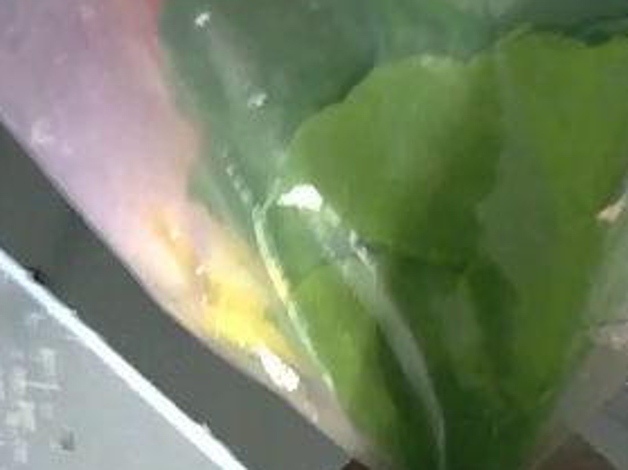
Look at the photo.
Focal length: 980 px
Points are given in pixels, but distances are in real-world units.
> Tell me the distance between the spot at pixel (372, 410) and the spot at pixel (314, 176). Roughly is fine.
2 cm.
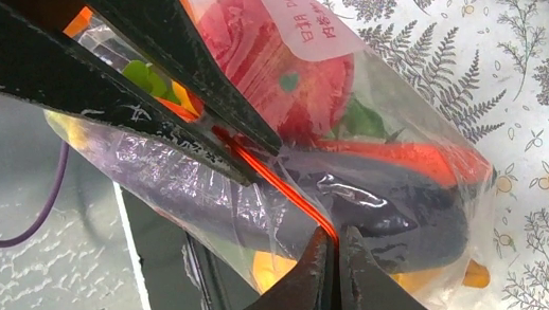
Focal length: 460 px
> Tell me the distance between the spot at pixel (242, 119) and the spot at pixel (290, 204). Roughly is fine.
3 cm.
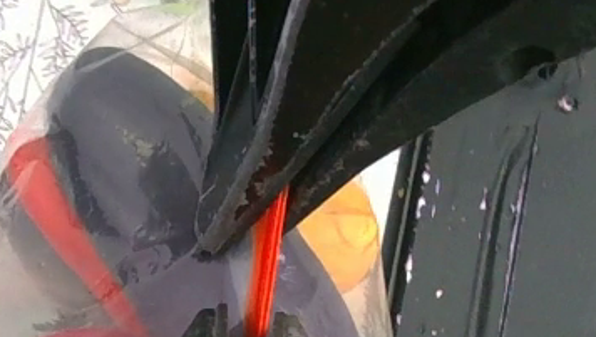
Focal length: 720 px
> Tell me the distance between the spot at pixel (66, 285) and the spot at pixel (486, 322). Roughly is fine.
29 cm.
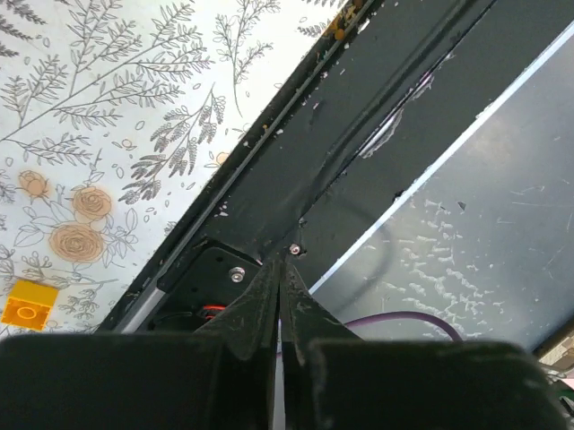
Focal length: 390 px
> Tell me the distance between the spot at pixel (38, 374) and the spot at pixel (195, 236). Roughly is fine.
29 cm.
